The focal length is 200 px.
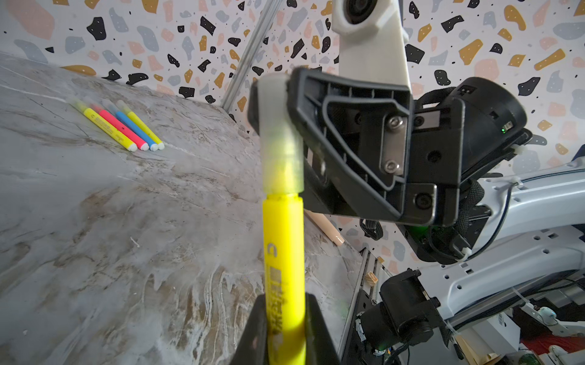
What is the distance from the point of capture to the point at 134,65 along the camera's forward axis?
526 mm

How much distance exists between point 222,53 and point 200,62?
8.5 centimetres

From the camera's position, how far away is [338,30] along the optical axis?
0.458 ft

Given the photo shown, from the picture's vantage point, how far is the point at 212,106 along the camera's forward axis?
0.736m

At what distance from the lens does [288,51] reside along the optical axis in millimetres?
703

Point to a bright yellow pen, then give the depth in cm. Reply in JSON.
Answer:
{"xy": [283, 252], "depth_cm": 6.8}

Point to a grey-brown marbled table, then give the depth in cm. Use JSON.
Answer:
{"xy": [94, 221], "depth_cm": 25.6}

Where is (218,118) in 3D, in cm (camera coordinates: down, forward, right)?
(-22.8, 69.1, -23.6)

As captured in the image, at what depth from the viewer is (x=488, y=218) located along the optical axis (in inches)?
8.28

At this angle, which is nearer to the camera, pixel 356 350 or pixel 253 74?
pixel 356 350

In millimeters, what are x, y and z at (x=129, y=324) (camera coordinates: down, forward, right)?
(127, 211, -164)

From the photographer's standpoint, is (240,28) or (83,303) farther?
(240,28)

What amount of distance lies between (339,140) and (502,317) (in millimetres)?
824

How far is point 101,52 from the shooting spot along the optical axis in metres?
0.465

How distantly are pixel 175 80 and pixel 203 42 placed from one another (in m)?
0.136

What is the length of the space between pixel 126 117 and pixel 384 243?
739mm

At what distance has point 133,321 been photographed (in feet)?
0.703

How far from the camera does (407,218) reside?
0.106m

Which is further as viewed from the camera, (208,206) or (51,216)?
(208,206)

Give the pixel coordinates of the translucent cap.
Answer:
(280,142)
